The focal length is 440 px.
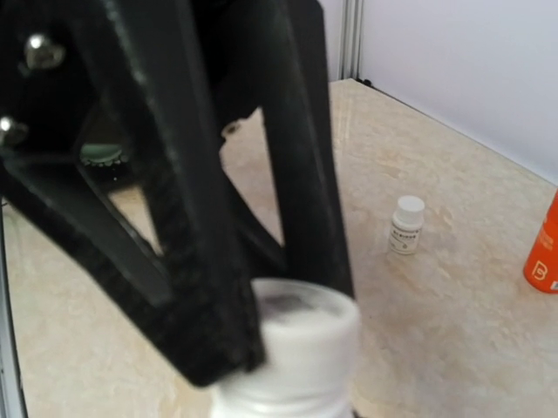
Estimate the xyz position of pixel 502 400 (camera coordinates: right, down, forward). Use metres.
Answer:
(0.191, 0.160, 0.331)

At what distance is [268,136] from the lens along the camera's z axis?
0.315 ft

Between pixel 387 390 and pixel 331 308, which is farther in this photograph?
pixel 387 390

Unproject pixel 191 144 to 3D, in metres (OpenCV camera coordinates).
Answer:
(-0.012, -0.009, 0.063)

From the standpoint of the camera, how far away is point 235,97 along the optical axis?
0.368ft

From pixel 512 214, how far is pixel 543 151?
0.17m

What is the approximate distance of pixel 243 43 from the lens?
0.329 feet

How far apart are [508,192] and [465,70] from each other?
0.26 m

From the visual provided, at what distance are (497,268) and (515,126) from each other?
31.7 centimetres

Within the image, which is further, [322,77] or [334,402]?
[322,77]

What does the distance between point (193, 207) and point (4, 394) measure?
1.271ft

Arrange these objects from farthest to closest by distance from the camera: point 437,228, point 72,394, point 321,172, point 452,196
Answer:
point 452,196 > point 437,228 > point 72,394 > point 321,172

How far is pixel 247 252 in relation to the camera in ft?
0.34

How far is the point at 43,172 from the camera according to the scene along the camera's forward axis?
0.09 metres

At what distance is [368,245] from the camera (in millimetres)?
494

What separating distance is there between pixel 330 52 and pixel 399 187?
47.7 centimetres

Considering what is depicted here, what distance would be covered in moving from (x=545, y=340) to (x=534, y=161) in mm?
372

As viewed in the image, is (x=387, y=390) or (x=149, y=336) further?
(x=387, y=390)

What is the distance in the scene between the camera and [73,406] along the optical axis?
0.33 m

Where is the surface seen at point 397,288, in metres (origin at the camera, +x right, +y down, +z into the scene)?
(0.124, 0.081, 0.439)

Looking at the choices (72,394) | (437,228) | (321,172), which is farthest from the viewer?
(437,228)

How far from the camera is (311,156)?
0.296ft

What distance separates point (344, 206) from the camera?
554 millimetres
